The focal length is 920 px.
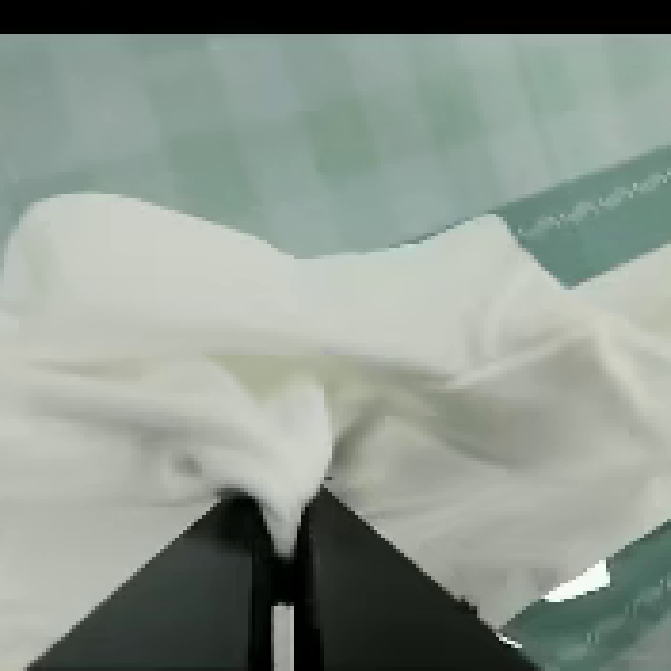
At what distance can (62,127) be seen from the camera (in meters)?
0.396

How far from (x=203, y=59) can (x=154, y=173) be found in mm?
60

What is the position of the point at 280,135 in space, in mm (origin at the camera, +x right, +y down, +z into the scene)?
(-27, -97, 446)

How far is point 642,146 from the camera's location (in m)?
0.580

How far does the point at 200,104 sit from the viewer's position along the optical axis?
426 millimetres

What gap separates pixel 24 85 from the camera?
1.263 feet

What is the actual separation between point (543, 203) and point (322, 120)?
5.79 inches

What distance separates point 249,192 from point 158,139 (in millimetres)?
50

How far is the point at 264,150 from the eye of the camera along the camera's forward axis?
1.449 ft

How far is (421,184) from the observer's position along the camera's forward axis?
48.7 cm

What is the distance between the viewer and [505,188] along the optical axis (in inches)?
20.30

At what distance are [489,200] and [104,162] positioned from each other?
21.4cm

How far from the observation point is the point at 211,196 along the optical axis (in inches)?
16.89

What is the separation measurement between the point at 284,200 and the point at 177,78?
0.246 feet

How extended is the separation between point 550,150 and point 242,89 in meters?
0.196

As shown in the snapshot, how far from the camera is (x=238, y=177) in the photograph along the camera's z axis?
436 millimetres

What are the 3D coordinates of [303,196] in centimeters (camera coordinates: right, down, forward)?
(-1.6, -6.8, 45.2)

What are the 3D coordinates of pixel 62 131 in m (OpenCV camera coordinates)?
(-0.118, -0.089, 0.396)
